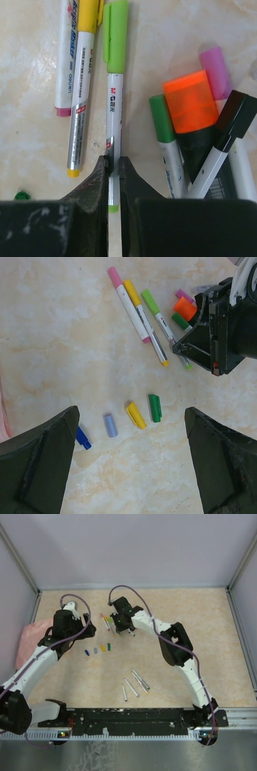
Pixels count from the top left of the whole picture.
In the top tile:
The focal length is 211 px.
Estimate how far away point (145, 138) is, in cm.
14.8
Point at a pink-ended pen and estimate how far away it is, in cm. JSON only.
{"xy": [65, 59], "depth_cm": 13.2}
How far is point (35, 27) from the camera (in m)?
0.140
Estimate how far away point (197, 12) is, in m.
0.123
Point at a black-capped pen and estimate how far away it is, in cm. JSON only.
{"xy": [232, 120], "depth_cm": 11.2}
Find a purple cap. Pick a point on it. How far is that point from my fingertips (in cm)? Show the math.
Where the fingertips would meet: at (117, 158), depth ≈ 14.9 cm
Purple cap: at (215, 72), depth ≈ 12.0 cm
Forward = object depth − fingertip depth = 12.0 − 14.9 = -2.9 cm
Right of the fingertips ≈ 5.7 cm
Down from the fingertips ≈ -5.3 cm
Straight-line distance = √(forward² + right² + down²) = √((-2.9)² + 5.7² + (-5.3)²) = 8.3 cm
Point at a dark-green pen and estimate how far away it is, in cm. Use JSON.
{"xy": [164, 134], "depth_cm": 13.4}
